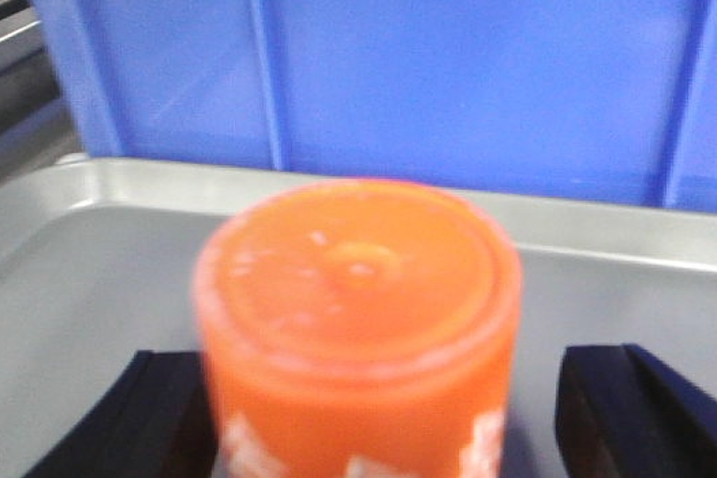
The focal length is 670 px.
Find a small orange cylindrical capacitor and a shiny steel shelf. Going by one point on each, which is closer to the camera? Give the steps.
Small orange cylindrical capacitor: pixel (357, 354), depth ≈ 8.1 cm
Shiny steel shelf: pixel (665, 298), depth ≈ 21.3 cm
Compare the depths: 8.1 < 21.3
Closer to the camera: small orange cylindrical capacitor
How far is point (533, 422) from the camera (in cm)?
17.5
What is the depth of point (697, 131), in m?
0.22
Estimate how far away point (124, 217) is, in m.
0.26
